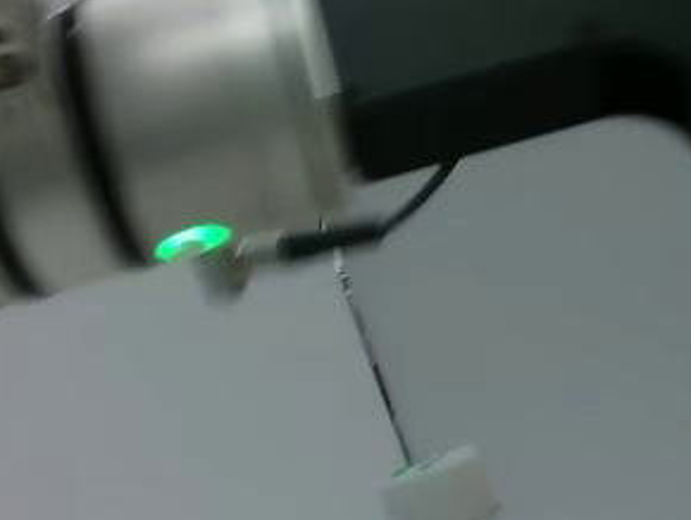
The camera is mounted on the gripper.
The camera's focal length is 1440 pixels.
The spot at pixel (594,475) is at a depth of 31 in.
From the lens, the spot at pixel (158,299) is about 35 in away.
When the spot at pixel (256,454) and the spot at pixel (658,382) are compared by camera distance, the farther is the spot at pixel (256,454).
From the lens, the spot at pixel (446,313) is about 34 in away.
